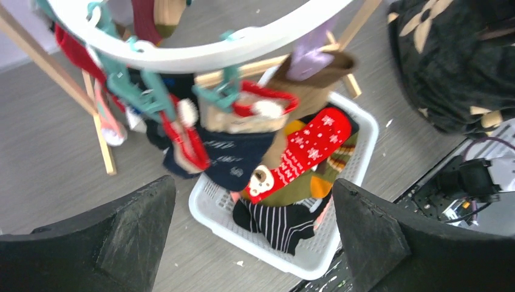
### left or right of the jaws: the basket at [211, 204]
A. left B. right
A

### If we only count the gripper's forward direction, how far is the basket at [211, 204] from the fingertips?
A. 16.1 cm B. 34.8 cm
A

